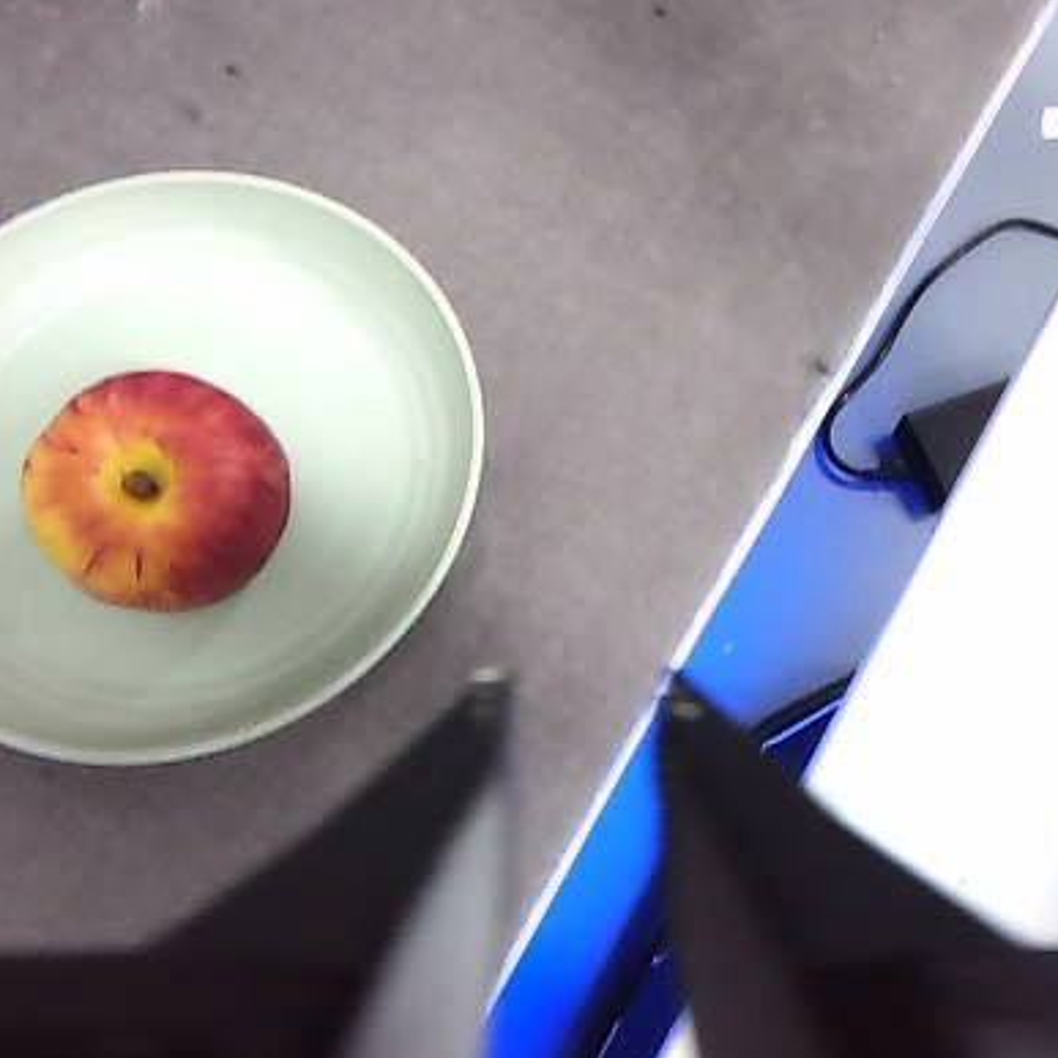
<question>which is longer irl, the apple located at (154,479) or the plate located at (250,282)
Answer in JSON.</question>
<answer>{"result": "plate"}</answer>
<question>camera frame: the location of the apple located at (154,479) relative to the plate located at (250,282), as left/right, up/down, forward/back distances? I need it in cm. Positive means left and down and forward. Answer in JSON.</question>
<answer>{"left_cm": 0.5, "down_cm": 6.6, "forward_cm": -8.0}</answer>
